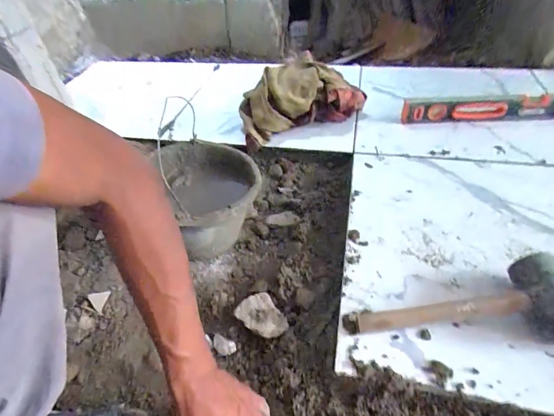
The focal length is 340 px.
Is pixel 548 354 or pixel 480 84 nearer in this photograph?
pixel 548 354

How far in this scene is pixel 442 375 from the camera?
0.433m

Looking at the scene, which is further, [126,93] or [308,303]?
[126,93]

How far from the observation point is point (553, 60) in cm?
108.1

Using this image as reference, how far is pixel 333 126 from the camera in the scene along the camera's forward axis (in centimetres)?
88.4

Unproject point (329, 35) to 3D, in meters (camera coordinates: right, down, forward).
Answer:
(0.218, -0.720, 1.426)

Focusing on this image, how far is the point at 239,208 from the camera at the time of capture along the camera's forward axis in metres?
0.578

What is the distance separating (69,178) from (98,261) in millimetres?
482

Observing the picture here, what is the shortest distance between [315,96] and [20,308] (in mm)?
732

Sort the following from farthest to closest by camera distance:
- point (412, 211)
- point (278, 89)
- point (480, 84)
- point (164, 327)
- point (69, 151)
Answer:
point (480, 84)
point (278, 89)
point (412, 211)
point (164, 327)
point (69, 151)

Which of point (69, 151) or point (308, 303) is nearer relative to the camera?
point (69, 151)

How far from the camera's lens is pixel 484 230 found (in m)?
0.600

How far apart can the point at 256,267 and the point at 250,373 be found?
19.5 centimetres

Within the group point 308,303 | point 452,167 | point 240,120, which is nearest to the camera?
point 308,303

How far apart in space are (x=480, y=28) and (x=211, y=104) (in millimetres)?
1059

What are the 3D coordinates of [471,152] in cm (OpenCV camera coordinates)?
(43.8, -12.4, 76.8)

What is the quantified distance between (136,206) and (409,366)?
39.9 cm

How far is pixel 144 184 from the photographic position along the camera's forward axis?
0.321 m

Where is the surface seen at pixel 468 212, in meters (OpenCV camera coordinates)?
(0.360, 0.009, 0.642)

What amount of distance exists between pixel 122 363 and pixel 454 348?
0.497m

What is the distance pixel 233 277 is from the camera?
25.58 inches

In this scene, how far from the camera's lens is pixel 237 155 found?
656 mm

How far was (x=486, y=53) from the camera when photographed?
132.9 centimetres
